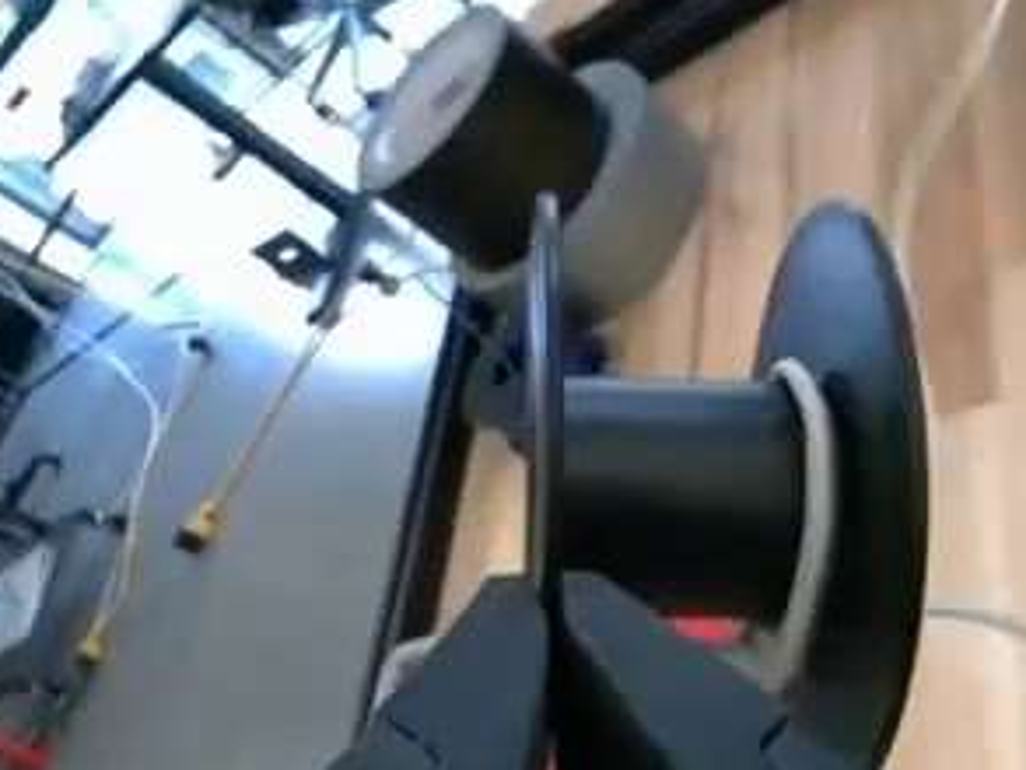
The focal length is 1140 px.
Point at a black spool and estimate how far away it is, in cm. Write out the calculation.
Pixel: (488, 141)
Edges: (426, 230), (551, 57)
Span in the image = √((551 - 426)² + (230 - 57)²) = 213 px
Real span ≈ 9.9 cm
Depth = focal length × real span / span in the image = 1140 × 9.9 / 213 = 53.0 cm
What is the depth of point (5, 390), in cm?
501.4
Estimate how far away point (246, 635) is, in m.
2.512
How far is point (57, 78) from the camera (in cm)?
264.9
